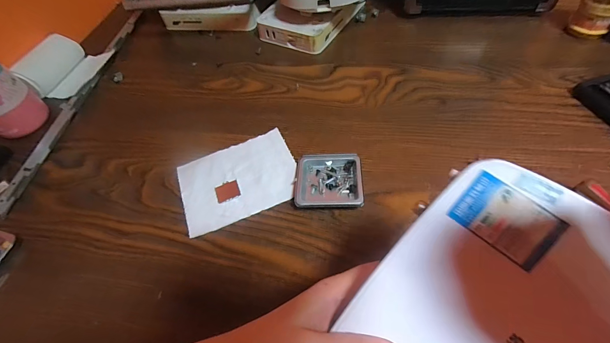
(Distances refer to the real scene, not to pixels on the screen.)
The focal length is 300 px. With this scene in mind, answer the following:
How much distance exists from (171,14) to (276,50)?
7.88 inches

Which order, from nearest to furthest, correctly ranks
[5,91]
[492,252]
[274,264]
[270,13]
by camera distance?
[492,252] → [274,264] → [5,91] → [270,13]

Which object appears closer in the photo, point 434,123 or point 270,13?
point 434,123

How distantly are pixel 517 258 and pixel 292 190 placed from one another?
22.1cm

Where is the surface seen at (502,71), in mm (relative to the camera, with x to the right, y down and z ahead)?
(267, -135, 411)

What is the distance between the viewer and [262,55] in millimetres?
474

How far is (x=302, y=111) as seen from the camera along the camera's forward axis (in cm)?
39.9

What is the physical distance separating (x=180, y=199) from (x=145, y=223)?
4.5cm

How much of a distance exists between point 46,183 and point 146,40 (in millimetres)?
297

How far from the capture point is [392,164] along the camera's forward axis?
34.3 centimetres

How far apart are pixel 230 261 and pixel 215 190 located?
0.276 ft

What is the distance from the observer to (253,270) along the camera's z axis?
0.950ft

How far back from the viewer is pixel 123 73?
47.2 cm

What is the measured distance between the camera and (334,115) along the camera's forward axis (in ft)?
1.271

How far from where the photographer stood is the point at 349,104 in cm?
39.8

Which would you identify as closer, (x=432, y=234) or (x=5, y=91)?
(x=432, y=234)

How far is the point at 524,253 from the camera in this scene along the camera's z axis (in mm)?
146

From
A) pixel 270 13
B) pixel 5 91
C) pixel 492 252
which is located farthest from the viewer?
pixel 270 13

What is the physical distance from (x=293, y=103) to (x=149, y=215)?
0.224 metres

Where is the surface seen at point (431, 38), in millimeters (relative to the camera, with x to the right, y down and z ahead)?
(200, -210, 479)

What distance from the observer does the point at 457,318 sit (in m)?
0.152

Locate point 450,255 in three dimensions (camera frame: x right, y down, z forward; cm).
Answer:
(7.5, 4.4, 15.6)

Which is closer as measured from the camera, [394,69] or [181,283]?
[181,283]
